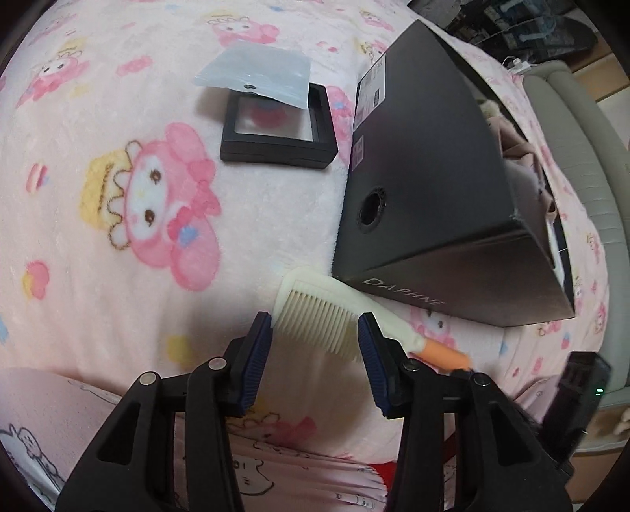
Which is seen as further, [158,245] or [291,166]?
[291,166]

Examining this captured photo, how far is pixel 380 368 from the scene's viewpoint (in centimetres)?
8.0

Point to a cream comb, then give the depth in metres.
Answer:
[319, 310], 0.142 metres

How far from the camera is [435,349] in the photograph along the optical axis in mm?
156

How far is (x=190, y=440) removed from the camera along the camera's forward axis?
4.3 centimetres

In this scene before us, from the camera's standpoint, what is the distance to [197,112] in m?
0.14

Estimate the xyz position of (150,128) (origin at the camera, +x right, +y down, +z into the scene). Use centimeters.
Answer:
(-11.5, -9.0, 12.4)

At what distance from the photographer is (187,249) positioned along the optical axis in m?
0.13

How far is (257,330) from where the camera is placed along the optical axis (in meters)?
0.10

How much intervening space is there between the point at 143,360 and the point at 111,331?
0.03 meters

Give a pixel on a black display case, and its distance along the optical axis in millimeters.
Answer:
[275, 126], 159 millimeters

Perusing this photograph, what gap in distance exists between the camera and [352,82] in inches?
8.52

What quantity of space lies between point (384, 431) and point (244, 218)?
0.602 feet

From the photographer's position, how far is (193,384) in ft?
0.21

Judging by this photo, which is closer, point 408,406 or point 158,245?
point 408,406

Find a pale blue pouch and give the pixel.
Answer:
(256,75)

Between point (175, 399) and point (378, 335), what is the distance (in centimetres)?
8.5

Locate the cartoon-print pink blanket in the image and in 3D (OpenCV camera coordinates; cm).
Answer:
(117, 236), at (-11.6, -1.2, 10.9)

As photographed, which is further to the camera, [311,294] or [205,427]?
[311,294]

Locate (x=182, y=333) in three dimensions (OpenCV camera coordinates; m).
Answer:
(-0.072, 0.042, 0.115)

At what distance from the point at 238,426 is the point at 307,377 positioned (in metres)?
0.05

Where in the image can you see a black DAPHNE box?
(425,196)
